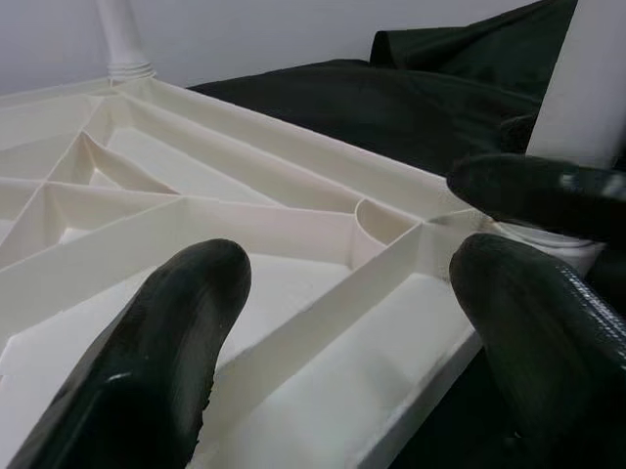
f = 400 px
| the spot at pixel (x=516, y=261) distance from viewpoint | 3.1in. |
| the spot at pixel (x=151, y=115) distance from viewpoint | 14.4in. |
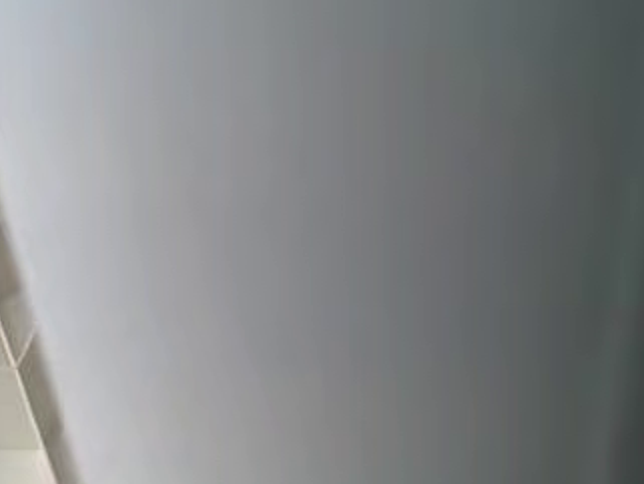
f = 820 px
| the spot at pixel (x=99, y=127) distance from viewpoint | 2.3in. |
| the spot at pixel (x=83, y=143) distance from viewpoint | 2.4in. |
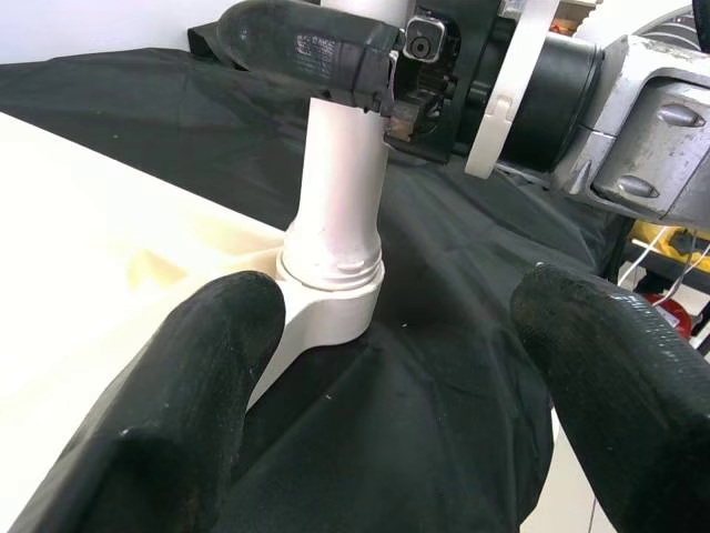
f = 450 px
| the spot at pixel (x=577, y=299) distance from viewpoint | 3.0in. |
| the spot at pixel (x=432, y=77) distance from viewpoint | 5.3in. |
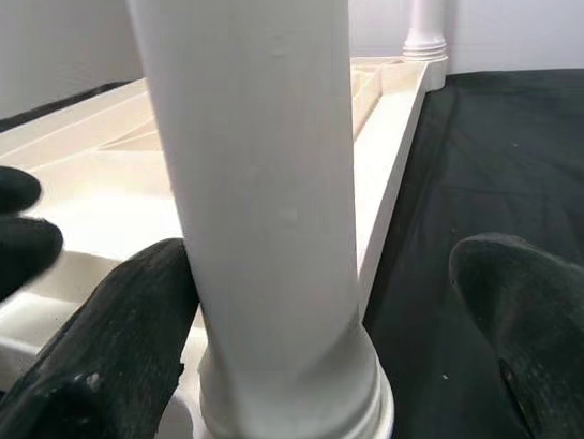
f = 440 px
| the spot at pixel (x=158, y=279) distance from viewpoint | 2.9in. |
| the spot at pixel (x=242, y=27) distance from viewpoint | 2.5in. |
